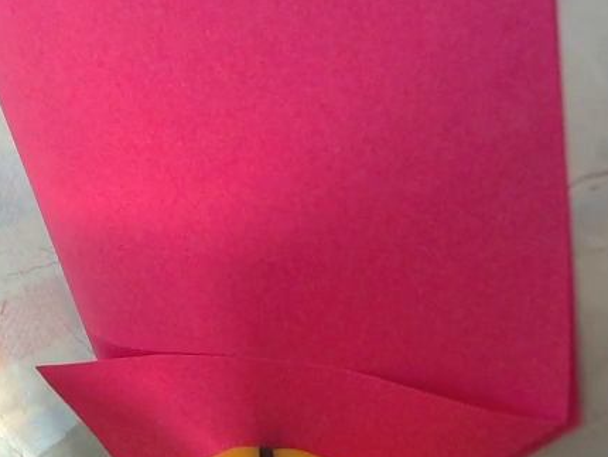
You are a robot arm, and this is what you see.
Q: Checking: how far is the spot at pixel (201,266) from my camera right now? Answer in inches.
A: 3.2 inches
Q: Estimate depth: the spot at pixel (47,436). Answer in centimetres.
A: 16.6 centimetres
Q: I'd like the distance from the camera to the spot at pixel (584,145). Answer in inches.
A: 1.9 inches
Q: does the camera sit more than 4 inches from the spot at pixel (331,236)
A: nope
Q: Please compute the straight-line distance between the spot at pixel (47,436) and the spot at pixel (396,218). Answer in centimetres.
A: 15.5 centimetres
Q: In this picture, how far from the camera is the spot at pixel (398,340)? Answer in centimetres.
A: 6.5 centimetres
